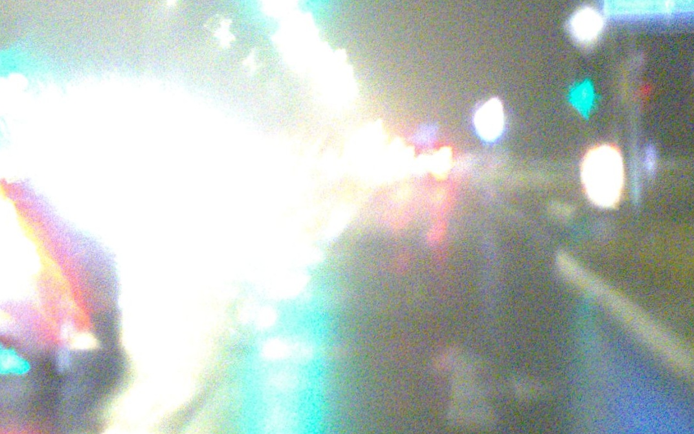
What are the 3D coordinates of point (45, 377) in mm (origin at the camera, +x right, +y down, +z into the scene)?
(-1707, 907, 12698)

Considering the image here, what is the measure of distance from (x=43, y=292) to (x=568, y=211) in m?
34.3

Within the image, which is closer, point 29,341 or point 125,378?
point 29,341

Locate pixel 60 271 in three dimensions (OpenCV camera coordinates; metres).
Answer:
(-1.73, 0.33, 13.51)

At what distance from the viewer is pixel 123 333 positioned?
1619 centimetres

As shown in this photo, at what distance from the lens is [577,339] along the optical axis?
48565 mm

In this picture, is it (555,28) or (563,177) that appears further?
(555,28)

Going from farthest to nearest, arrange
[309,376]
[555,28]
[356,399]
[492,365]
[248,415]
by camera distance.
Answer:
[555,28] > [492,365] > [309,376] > [356,399] > [248,415]

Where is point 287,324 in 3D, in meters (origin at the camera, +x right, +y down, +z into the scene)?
(-0.51, 0.93, 19.32)

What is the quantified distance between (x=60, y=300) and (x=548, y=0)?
118 ft

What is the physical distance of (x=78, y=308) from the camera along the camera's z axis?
12862 millimetres

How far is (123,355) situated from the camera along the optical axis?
15.9 meters

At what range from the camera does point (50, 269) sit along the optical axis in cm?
1317

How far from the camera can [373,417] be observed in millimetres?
12810

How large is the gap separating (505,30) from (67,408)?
36.1m

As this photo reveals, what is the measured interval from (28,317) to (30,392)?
0.44m

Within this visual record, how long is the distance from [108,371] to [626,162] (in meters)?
33.3

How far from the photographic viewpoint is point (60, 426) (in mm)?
12465

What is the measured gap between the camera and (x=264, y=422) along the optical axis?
40.7 feet

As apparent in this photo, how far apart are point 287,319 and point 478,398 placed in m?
6.17

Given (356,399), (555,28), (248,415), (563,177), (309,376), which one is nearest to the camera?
(248,415)

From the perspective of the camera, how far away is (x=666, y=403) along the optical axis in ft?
159
